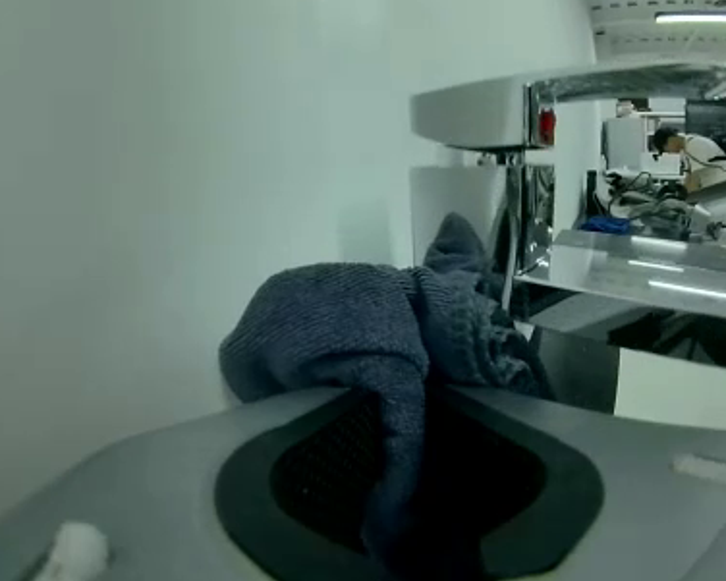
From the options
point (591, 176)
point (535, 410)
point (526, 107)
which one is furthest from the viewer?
point (591, 176)

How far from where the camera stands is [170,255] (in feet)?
0.28

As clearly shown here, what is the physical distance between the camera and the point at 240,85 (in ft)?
0.27

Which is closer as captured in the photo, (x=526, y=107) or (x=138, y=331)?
(x=526, y=107)

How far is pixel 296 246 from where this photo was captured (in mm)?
117

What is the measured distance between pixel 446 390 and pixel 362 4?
7.25 inches

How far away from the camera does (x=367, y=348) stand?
3.94 inches

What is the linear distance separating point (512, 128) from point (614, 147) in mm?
3790

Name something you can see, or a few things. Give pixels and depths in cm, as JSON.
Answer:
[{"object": "faucet", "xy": [541, 139], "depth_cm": 6.8}, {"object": "cloth", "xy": [363, 329], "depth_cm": 10.1}]

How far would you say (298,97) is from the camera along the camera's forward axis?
0.10 meters

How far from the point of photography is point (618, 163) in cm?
226.4

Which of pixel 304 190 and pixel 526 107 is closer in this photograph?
pixel 526 107

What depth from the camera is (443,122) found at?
0.08m

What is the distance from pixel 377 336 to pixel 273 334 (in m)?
0.04

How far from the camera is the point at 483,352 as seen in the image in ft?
0.34

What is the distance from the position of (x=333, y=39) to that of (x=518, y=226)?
11.5 cm

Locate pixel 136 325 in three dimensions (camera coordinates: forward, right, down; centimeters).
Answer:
(8.1, -7.0, 1.3)

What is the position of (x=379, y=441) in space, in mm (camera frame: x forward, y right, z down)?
(104, 5, 56)
